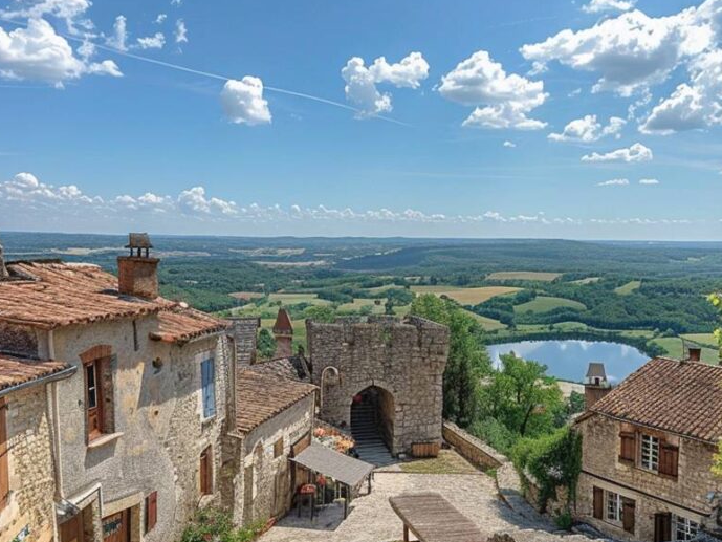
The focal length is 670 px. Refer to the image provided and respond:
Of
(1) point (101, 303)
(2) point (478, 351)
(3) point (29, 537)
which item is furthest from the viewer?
(2) point (478, 351)

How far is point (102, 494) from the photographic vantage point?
11.6m

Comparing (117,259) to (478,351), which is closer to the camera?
(117,259)

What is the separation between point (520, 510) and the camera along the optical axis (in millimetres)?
20193

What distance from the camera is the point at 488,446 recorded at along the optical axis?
26539 mm

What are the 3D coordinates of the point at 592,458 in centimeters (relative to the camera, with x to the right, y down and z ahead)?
(680, 552, 1880)

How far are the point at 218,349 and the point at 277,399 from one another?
160 inches

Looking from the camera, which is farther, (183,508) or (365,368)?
(365,368)

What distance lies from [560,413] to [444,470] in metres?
16.7

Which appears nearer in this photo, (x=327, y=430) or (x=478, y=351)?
(x=327, y=430)

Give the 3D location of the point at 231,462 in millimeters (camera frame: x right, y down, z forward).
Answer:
(-3045, 4584, 16128)

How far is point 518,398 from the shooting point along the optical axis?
33.6 meters

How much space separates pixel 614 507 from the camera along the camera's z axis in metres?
18.2

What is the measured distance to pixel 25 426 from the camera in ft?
31.2

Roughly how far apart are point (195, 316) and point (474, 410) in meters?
20.3

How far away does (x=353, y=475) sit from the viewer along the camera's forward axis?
19.0 meters

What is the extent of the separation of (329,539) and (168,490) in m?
5.06

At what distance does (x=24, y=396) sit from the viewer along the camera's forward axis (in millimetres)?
9481

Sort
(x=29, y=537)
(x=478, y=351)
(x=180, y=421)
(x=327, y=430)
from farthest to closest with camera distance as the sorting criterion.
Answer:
(x=478, y=351) → (x=327, y=430) → (x=180, y=421) → (x=29, y=537)

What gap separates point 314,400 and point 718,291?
1919 centimetres

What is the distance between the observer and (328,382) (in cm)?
2686

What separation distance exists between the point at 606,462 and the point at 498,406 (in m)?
15.6

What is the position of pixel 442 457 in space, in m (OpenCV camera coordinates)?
(3.31, 7.55, 26.49)
